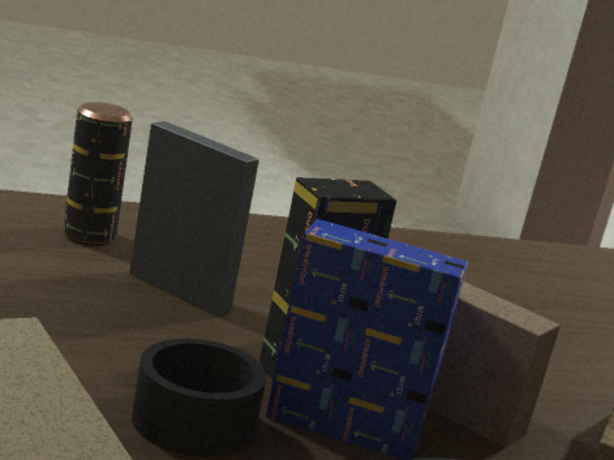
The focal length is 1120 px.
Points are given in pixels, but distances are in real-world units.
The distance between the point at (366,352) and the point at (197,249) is 0.25 meters.
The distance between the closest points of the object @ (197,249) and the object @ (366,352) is 0.15 meters.
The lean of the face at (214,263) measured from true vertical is 0 degrees.
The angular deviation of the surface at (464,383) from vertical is 0 degrees.
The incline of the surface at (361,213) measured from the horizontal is 90 degrees.
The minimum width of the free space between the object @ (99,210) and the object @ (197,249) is 0.06 meters.
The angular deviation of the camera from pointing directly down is 71 degrees.
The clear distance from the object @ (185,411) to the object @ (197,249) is 0.15 meters.
